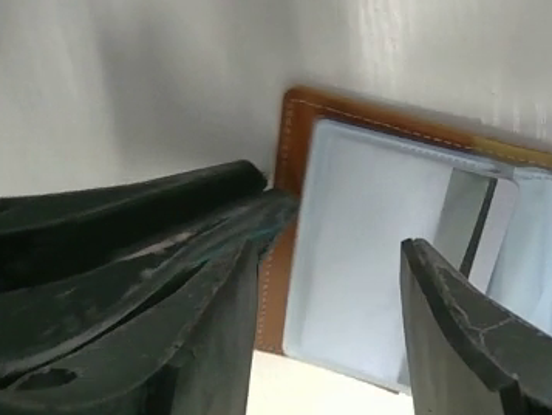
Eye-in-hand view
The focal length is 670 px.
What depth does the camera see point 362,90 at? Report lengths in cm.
around 19 centimetres
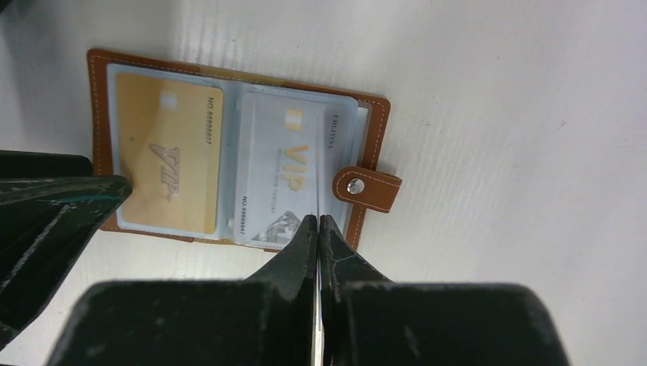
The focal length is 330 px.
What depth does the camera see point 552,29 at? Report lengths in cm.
around 17 centimetres
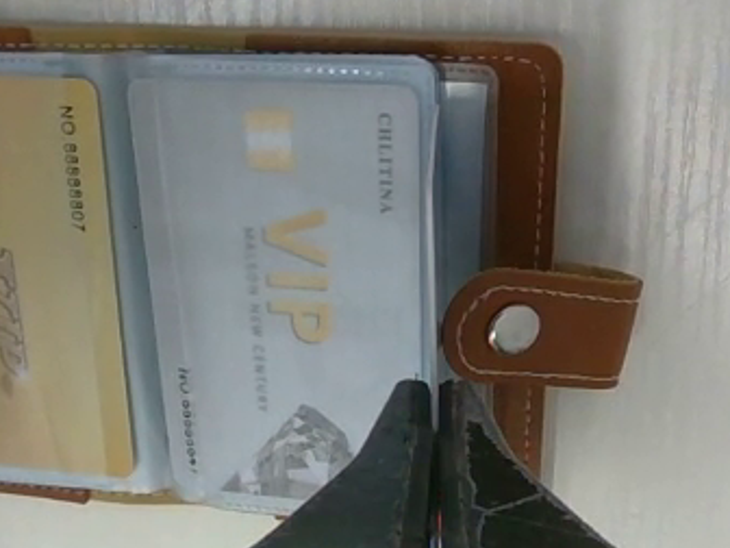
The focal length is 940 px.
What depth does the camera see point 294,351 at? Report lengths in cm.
around 19 centimetres
